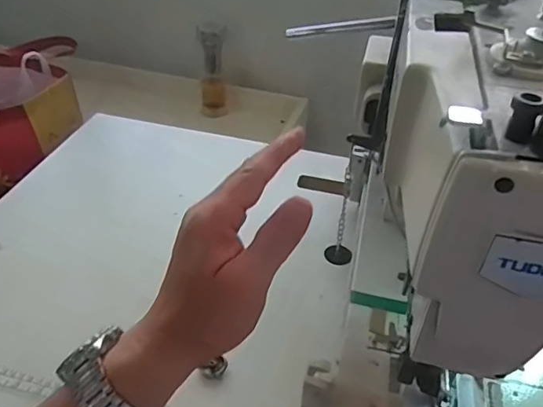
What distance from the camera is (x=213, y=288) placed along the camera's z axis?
0.898 feet

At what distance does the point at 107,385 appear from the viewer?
0.278 m

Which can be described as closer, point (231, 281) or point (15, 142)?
point (231, 281)

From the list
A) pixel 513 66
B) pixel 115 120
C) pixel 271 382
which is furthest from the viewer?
pixel 115 120

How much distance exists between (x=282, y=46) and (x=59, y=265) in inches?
26.72

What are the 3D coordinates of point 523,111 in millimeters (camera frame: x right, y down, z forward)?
(121, -44, 237)

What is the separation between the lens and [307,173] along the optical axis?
2.592 feet

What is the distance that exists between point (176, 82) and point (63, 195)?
1.502ft

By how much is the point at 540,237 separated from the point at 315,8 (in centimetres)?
98.0

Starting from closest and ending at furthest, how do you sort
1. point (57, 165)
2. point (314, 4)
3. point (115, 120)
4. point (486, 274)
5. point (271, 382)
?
1. point (486, 274)
2. point (271, 382)
3. point (57, 165)
4. point (115, 120)
5. point (314, 4)

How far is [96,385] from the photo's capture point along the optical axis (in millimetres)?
281

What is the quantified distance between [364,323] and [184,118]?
879 mm

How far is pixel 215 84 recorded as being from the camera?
3.891 feet

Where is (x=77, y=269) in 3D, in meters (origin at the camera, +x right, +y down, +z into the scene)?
(-0.345, 0.116, 0.887)

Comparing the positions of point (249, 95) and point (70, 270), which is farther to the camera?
point (249, 95)

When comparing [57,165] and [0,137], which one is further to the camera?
[0,137]

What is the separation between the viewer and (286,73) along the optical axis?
1.184 meters

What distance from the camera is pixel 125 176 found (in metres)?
0.928

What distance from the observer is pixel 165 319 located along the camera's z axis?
0.280 meters

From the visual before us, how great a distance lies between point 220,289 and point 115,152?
27.32 inches

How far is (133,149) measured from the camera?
3.036 ft

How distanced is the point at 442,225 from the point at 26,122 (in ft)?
3.025

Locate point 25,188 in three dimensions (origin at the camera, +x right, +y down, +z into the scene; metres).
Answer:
(-0.375, -0.022, 0.763)
